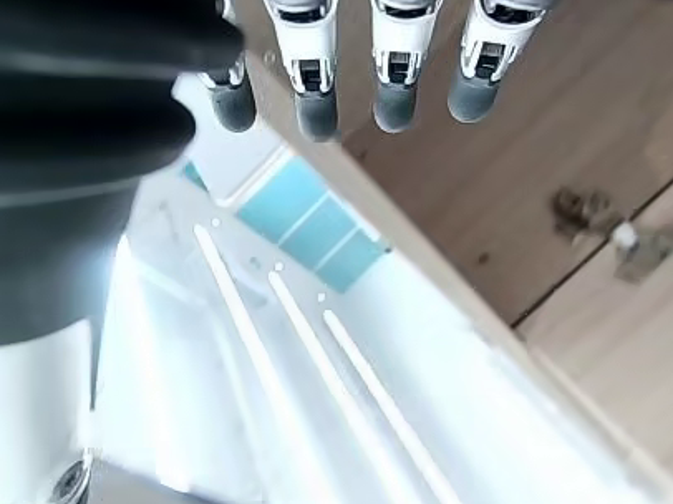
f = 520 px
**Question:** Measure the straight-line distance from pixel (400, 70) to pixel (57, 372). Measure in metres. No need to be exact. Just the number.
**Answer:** 0.14

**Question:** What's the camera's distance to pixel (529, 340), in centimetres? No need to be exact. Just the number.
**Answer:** 47

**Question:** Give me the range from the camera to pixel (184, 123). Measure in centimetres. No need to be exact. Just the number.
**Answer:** 7

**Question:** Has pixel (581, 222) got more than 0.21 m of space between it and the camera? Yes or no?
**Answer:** Yes

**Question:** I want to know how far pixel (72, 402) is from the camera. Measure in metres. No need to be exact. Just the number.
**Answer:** 0.08

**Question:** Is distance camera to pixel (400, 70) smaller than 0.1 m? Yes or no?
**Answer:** No

